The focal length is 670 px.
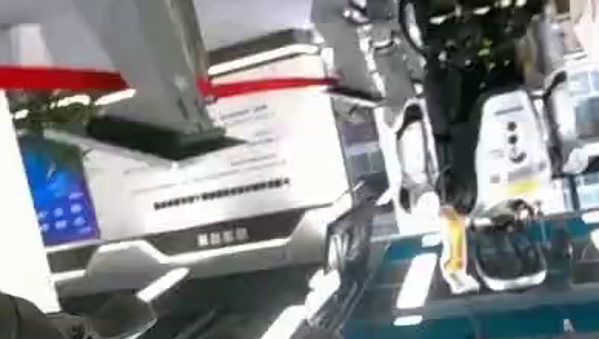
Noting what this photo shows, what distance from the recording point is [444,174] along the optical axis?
7.188ft

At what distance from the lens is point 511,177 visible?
214.1 cm

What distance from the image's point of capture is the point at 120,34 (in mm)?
1461

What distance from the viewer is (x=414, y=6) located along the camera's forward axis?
2178 millimetres

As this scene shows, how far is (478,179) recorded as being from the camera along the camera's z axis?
6.997 feet

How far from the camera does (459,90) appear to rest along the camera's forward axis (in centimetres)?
217.3

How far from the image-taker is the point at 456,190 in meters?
2.184

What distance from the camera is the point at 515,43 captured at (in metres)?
2.200

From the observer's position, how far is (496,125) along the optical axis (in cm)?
212.3
